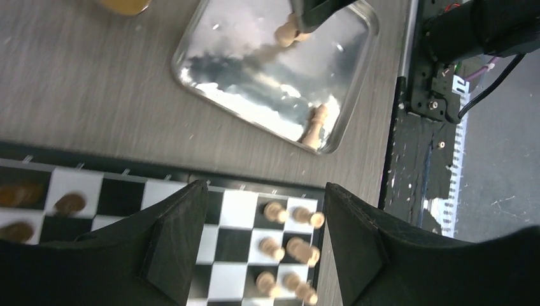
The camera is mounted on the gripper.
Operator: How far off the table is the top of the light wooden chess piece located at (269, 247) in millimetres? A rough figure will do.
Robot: ~40mm
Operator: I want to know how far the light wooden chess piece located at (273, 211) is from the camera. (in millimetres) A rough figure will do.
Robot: ~250mm
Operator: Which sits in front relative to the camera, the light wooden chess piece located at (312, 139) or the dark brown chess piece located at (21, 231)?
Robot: the dark brown chess piece
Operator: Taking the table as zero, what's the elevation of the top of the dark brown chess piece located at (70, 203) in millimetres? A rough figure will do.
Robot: ~19mm
